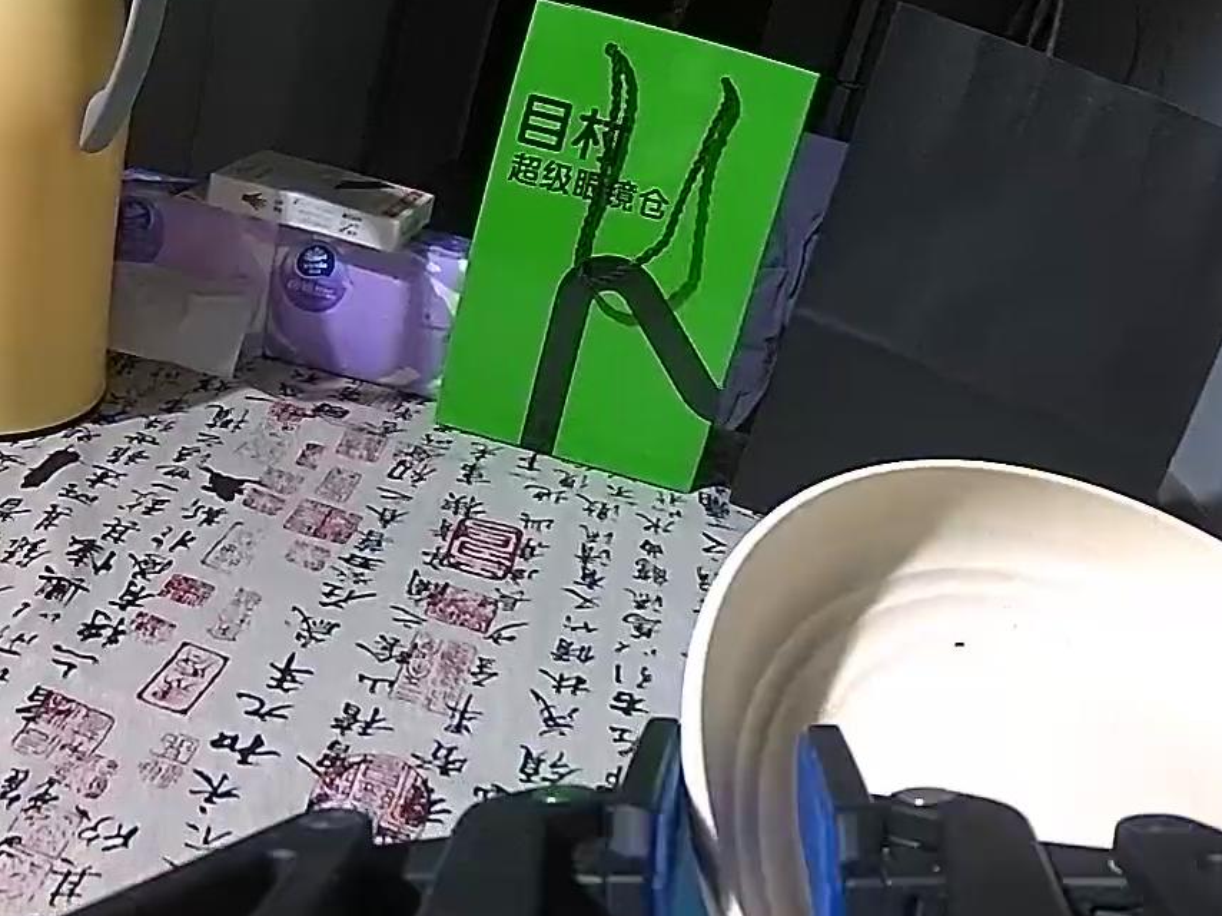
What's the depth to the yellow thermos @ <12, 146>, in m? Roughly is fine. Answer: 0.43 m.
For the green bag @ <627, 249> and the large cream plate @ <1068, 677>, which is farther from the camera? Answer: The green bag is the farther one.
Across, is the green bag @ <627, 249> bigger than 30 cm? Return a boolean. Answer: False
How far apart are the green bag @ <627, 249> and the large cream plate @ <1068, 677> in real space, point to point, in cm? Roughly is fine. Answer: That's roughly 48 cm.
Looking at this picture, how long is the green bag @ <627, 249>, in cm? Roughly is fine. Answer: About 29 cm, I think.
